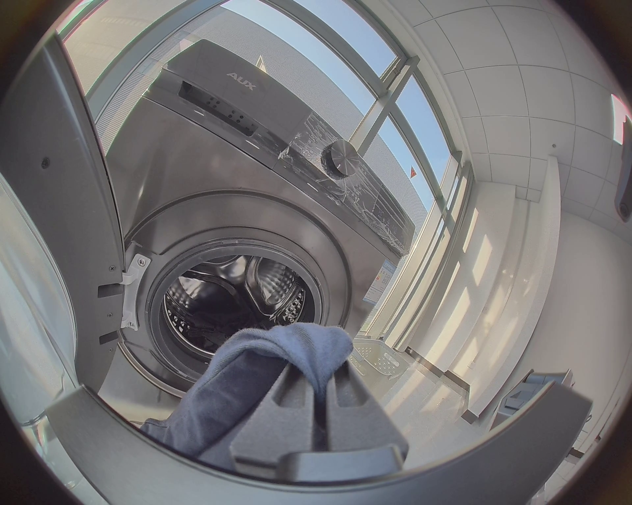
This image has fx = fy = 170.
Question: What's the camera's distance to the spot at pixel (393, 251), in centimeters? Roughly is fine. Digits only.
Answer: 39

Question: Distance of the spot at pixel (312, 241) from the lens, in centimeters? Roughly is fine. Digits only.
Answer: 29

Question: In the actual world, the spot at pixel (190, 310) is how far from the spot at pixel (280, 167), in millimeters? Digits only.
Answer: 518

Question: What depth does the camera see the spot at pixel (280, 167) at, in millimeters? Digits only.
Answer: 216

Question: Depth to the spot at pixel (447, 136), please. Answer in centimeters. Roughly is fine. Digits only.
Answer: 158

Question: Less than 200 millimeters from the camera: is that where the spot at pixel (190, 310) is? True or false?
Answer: False.

